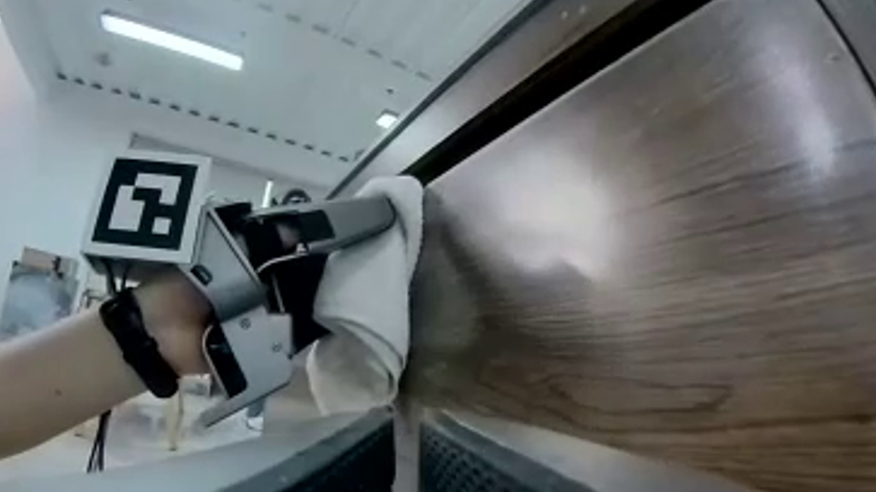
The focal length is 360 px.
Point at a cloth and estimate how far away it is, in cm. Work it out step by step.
Position in the image: (363, 295)
Opposite edges: (318, 288), (409, 299)
Size in the image = sqrt((409 - 318)**2 + (299 - 288)**2) = 92 px
Physical size ~ 6.1 cm
Distance from the camera = focal length * physical size / size in the image = 360 * 6.1 / 92 = 23.9 cm
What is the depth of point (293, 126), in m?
4.168
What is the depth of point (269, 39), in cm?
285.2
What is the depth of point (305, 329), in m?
0.235
